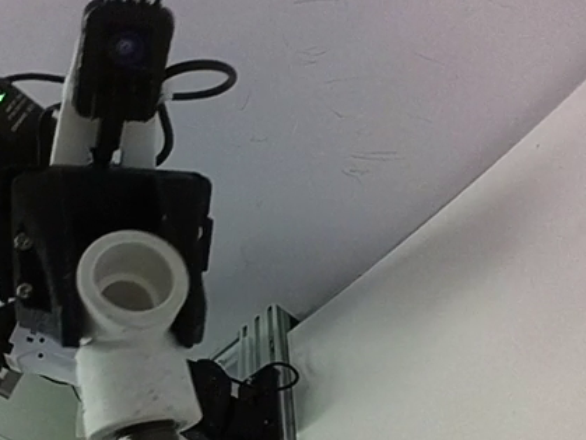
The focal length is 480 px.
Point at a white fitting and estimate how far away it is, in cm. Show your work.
Location: (133, 376)
Edges: (123, 232), (141, 422)
Apparent size = sqrt((141 - 123)^2 + (422 - 232)^2) = 191 px
Real size: about 5.8 cm
Depth = focal length * real size / apparent size = 480 * 5.8 / 191 = 14.6 cm
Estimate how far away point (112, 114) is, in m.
0.189
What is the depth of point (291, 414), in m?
0.593
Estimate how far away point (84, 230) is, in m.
0.188
